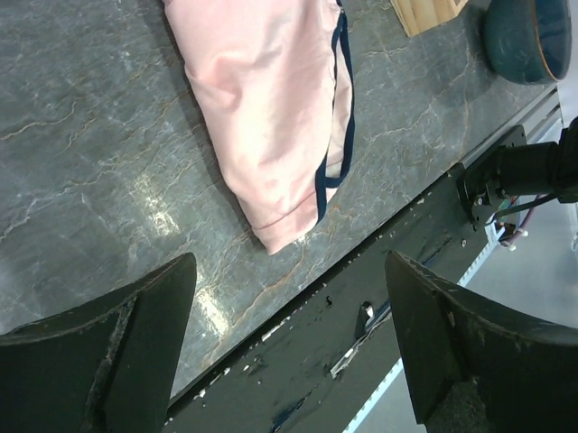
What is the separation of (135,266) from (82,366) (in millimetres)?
128

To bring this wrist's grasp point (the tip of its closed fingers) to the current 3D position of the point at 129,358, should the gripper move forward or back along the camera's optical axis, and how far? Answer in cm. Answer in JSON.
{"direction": "back", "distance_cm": 6.0}

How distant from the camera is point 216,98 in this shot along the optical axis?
20.4 centimetres

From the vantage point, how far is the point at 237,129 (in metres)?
0.212

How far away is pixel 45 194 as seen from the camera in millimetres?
165

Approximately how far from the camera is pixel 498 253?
1.524ft

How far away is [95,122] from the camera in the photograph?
0.178 meters

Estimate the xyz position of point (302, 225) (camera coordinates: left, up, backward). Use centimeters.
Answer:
(-0.6, -0.5, -24.4)

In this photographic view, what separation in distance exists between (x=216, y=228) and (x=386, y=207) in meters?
0.170

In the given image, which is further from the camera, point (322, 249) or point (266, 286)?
point (322, 249)

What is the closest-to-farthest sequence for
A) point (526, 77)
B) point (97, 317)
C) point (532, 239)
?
point (97, 317) < point (526, 77) < point (532, 239)

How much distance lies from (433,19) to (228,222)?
26.5cm

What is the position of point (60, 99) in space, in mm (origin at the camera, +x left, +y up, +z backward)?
(113, 57, -169)

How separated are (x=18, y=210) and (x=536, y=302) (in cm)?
65.0

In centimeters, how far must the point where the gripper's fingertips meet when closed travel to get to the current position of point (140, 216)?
9.4

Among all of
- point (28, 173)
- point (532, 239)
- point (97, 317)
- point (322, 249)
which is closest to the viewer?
point (97, 317)

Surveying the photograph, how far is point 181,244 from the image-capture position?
0.206 metres

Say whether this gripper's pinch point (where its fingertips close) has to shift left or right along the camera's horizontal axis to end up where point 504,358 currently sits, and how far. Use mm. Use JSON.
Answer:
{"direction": "right", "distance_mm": 41}

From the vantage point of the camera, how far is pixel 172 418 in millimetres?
201

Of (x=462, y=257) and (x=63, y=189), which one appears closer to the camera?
(x=63, y=189)

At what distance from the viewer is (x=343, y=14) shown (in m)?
0.272

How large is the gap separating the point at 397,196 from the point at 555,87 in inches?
20.05

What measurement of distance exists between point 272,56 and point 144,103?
87 mm

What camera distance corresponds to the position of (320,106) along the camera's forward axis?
243 millimetres

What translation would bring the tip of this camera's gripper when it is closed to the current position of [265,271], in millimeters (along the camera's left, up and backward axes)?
(18, -18, -92)

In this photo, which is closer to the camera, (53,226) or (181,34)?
(53,226)

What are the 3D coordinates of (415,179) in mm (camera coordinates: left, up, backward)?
(-121, 39, -352)
